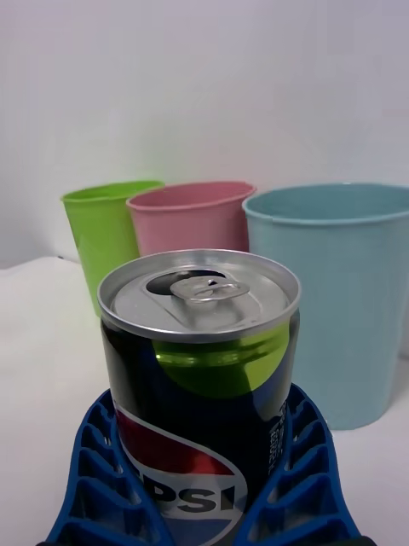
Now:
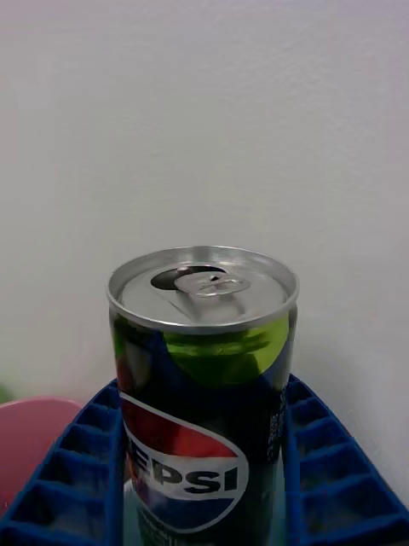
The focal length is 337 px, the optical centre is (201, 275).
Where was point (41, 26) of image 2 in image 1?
out of view
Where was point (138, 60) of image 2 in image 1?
out of view
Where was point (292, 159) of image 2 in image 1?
out of view
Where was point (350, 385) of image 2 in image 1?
out of view
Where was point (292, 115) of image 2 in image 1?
out of view
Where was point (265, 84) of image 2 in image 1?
out of view
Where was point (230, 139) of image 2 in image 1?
out of view
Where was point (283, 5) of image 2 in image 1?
out of view
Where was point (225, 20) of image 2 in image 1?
out of view
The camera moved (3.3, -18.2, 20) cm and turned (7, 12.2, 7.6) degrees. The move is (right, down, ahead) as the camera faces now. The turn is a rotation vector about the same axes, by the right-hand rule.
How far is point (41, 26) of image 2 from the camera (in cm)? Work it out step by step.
Match in image 1: out of view, so can't triangulate
Estimated depth ~ 19.5 cm
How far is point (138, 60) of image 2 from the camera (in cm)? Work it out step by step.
Match in image 1: out of view, so can't triangulate
Estimated depth ~ 18.0 cm
